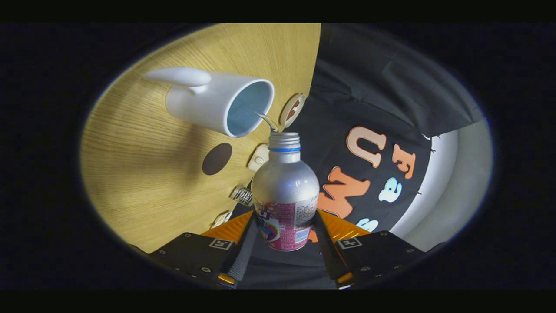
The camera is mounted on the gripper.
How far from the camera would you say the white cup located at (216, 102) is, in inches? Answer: 3.7 in
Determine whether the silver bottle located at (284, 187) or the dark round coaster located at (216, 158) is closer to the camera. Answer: The silver bottle
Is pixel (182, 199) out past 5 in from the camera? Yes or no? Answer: Yes
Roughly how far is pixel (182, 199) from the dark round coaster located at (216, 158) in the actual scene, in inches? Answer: 5.0 in
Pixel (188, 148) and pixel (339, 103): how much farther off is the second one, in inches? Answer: 19.1 in
